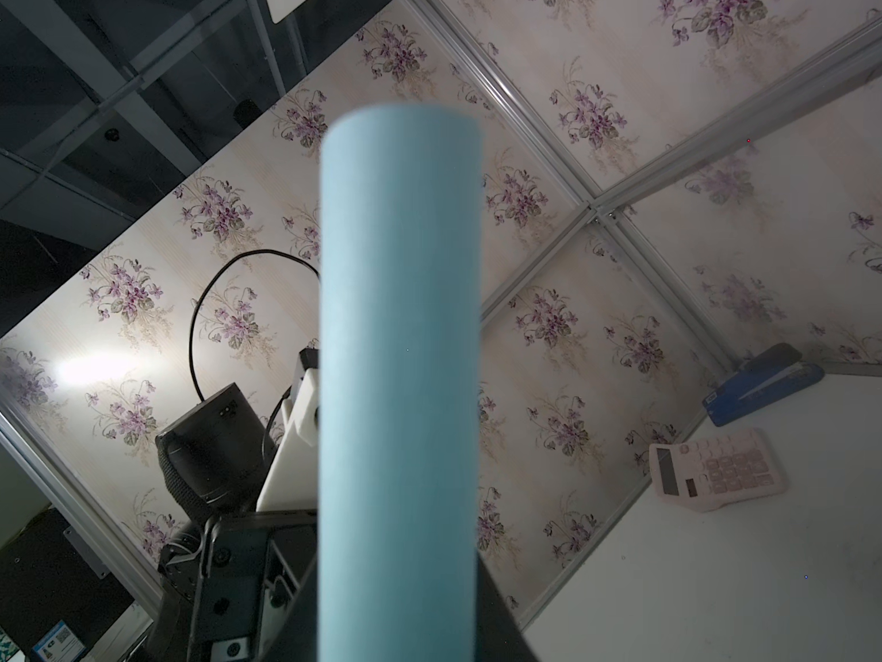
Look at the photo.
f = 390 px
(1) the calculator how wide
A: 7.5 inches
B: 4.2 inches
Solution: B
(2) i need the depth for the blue stapler
A: 96.3 inches
B: 23.6 inches
C: 37.7 inches
D: 60.2 inches
Solution: B
